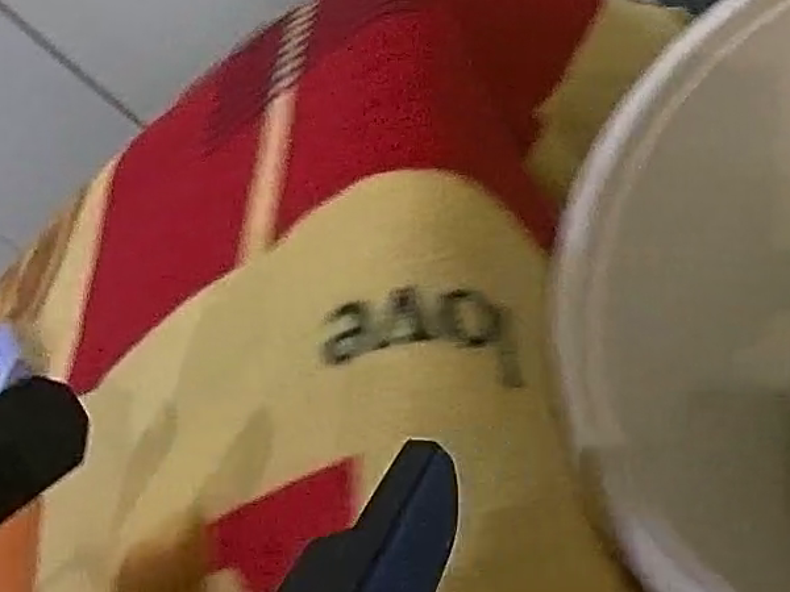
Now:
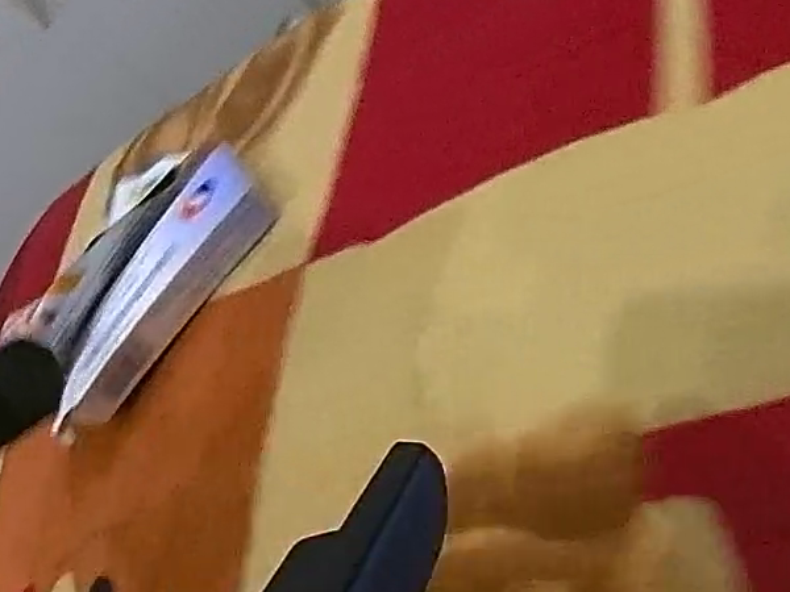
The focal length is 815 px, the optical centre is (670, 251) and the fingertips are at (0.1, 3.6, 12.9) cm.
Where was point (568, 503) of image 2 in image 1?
[167, 583]
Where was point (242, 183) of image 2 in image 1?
[16, 351]
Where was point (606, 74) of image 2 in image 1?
[221, 232]
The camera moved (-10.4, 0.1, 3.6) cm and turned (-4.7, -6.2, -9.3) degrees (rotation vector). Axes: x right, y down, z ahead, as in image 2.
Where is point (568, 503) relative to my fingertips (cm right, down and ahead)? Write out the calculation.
Match in image 1: (167, 583)
Lens distortion: too large to triangulate
Depth: about 16.0 cm
Right of the camera: about -2.1 cm
Down from the camera: about 5.2 cm
Offset = (right, down, depth) - fingertips = (-2.1, 5.2, 16.0) - (0.1, 3.6, 12.9) = (-2.2, 1.6, 3.1) cm
Would closing now pinch that exact spot? no
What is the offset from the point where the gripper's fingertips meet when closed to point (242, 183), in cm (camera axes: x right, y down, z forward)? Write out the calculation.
Match in image 1: (16, 351)
Lens distortion: too large to triangulate
Depth: about 26.1 cm
Right of the camera: about -15.2 cm
Down from the camera: about -2.4 cm
Offset = (right, down, depth) - fingertips = (-15.2, -2.4, 26.1) - (0.1, 3.6, 12.9) = (-15.3, -6.0, 13.2) cm
Would closing now pinch that exact spot? no
